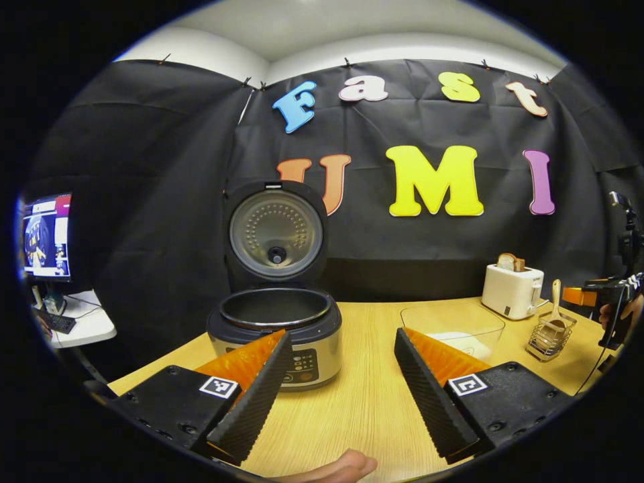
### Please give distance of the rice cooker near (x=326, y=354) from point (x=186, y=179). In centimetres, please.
90.2 centimeters.

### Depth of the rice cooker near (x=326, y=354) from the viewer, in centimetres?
24.6 centimeters.

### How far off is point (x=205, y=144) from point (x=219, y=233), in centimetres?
47.5 centimeters.

